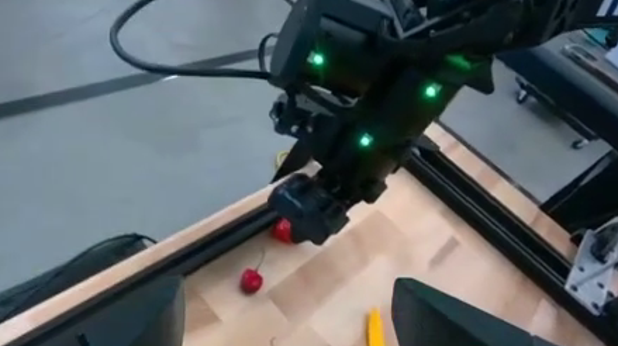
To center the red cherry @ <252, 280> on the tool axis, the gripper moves 0.8 centimeters to the left and 13.9 centimeters down.
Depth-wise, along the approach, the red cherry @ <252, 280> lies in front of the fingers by 27.1 centimeters.
